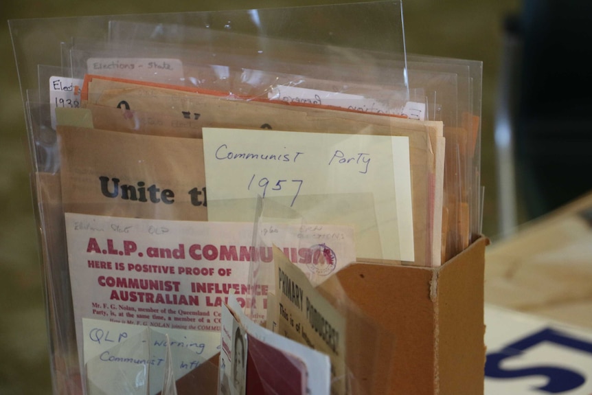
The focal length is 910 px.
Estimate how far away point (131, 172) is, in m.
0.568
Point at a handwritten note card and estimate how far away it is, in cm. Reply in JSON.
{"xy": [316, 181], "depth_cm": 55.7}
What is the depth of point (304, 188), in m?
0.557
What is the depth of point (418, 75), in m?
0.607
